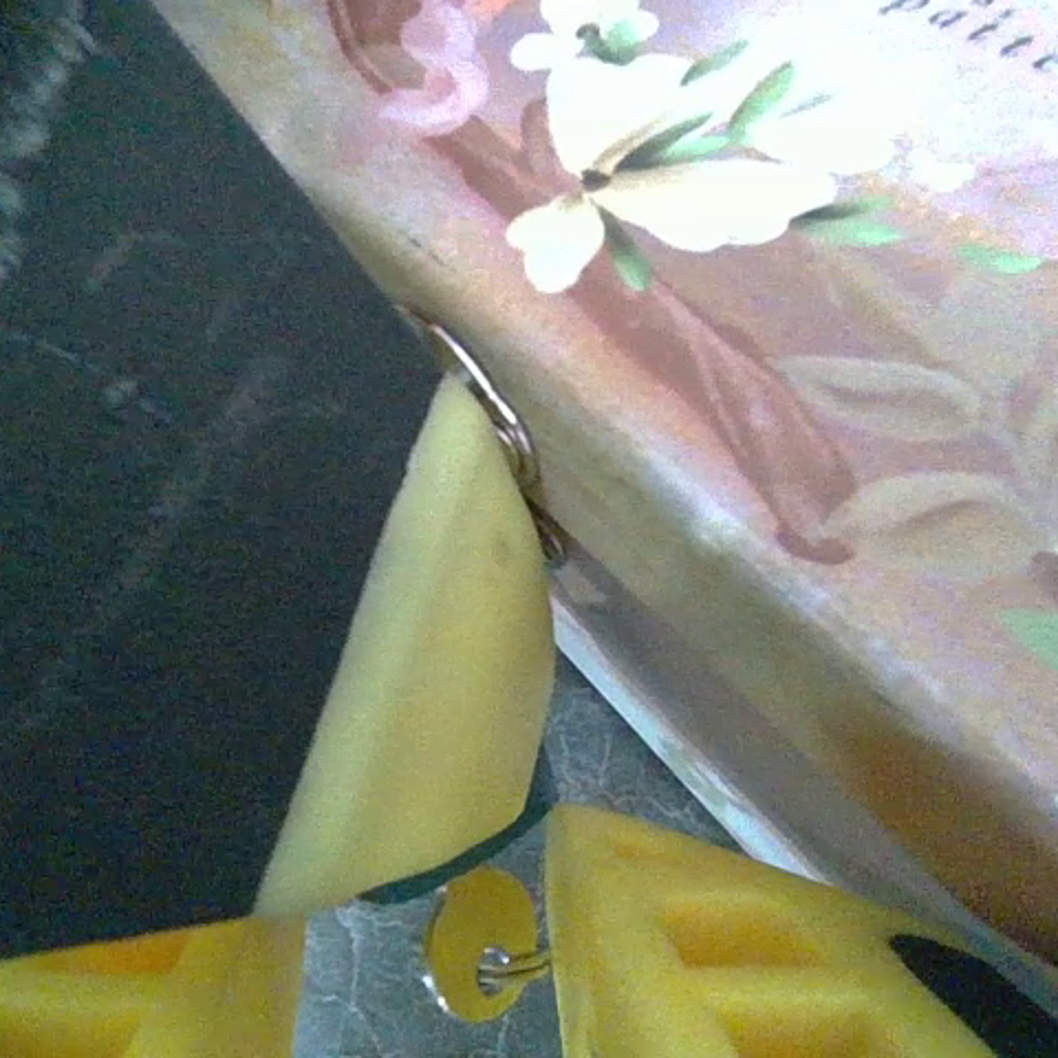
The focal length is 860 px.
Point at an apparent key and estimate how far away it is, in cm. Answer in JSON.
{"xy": [477, 948], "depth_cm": 12.6}
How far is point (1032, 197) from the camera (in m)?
0.069
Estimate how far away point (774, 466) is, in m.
0.064
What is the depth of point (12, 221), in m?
0.043
